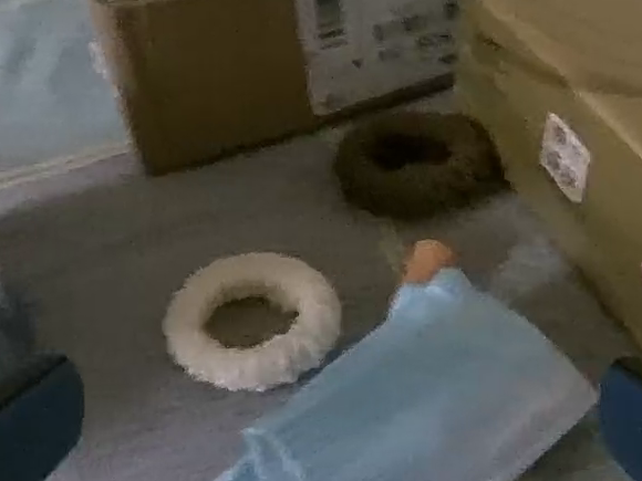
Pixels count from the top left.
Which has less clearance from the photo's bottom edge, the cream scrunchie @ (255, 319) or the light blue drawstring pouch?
the light blue drawstring pouch
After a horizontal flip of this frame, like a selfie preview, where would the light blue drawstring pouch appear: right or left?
left
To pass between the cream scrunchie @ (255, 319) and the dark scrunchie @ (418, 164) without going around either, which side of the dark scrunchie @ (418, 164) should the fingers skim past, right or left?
left
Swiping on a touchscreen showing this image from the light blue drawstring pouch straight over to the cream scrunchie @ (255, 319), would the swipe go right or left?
left
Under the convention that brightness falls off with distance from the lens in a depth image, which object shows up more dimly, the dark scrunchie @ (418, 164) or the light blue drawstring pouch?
the dark scrunchie
